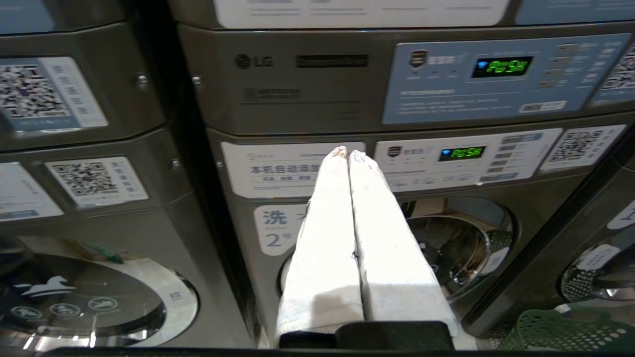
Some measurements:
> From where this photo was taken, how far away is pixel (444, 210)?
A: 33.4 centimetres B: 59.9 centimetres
B
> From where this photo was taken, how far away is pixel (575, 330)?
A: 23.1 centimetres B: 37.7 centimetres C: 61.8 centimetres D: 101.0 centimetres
D
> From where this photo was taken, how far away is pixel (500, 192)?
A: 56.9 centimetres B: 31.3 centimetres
A
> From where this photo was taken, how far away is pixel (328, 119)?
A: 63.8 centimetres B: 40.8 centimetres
B
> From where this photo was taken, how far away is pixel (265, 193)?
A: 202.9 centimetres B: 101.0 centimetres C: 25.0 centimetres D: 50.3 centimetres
D
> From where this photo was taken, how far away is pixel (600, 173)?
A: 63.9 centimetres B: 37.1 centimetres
A
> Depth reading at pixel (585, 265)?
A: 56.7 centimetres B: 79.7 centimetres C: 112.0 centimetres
B
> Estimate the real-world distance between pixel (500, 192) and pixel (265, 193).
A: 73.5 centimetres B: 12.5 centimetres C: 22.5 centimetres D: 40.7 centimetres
D
